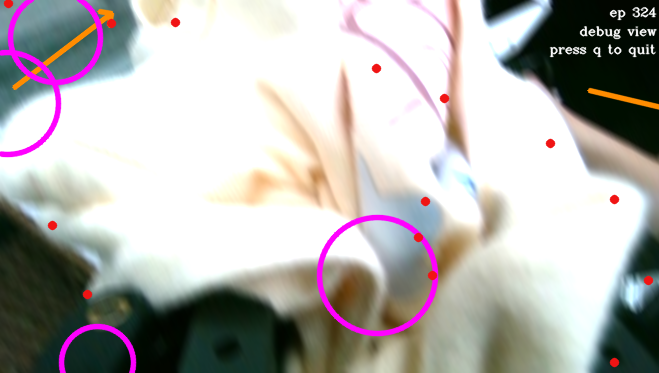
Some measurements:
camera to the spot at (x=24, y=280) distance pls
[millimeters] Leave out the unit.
312
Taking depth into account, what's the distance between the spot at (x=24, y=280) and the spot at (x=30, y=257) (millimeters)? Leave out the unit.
22
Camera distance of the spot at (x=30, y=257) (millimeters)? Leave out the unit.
321
